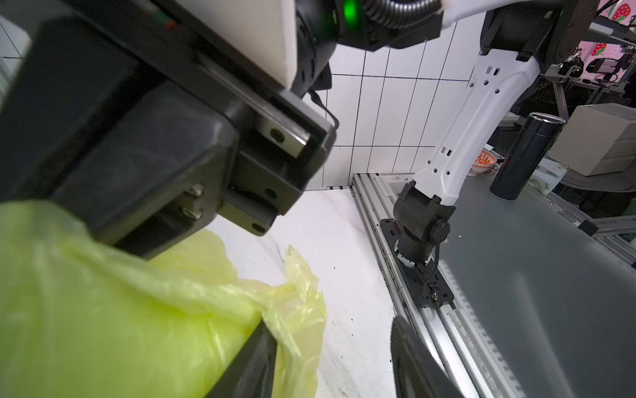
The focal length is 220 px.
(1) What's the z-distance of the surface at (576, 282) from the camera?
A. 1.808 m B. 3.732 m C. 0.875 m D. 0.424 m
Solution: D
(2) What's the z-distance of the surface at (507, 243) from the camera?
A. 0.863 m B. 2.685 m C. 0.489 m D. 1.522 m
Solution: C
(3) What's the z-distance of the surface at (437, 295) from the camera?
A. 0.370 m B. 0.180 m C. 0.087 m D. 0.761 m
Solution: A
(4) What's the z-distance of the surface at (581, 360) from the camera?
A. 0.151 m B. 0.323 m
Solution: B
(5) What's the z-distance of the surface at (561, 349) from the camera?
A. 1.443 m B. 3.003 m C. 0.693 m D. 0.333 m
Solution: D
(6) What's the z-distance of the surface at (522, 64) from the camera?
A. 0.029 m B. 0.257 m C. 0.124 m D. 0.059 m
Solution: B
